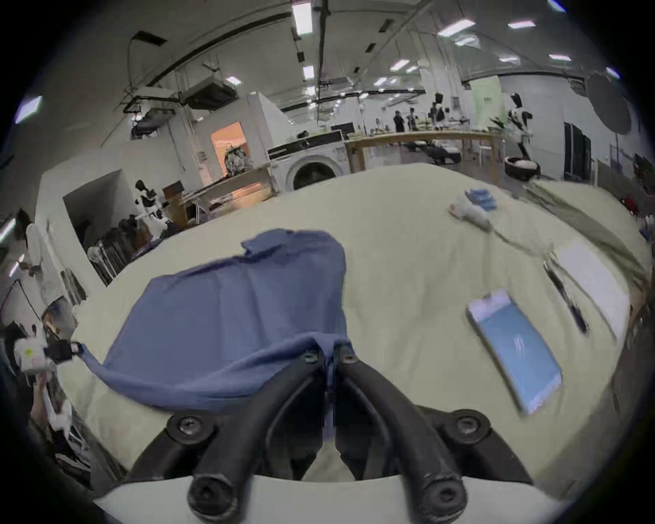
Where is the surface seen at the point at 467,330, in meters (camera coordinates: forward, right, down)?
(0.180, 0.164, 0.080)

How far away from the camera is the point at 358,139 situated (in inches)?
50.45

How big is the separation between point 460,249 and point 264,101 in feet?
23.492

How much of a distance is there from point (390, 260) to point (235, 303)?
0.925ft

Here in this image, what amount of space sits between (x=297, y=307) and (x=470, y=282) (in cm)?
25.6

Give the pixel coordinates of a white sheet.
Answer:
[591,282]

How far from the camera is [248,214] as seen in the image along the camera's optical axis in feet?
2.727

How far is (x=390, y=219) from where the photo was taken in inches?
17.41

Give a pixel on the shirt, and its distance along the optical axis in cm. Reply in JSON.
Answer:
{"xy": [230, 301], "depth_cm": 32.3}

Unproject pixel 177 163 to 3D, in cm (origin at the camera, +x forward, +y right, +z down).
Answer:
(438.4, -472.3, -310.9)

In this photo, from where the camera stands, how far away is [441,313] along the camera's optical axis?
0.212 meters

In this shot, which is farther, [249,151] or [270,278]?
[249,151]

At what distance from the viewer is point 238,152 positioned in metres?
1.439

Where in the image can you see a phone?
(513,351)

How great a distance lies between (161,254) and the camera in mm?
755

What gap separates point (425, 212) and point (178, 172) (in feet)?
22.721

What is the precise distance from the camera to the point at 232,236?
0.630 metres

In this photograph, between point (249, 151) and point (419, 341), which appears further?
point (249, 151)

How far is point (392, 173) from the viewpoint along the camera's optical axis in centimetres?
82.3

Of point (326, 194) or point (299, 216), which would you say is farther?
point (326, 194)
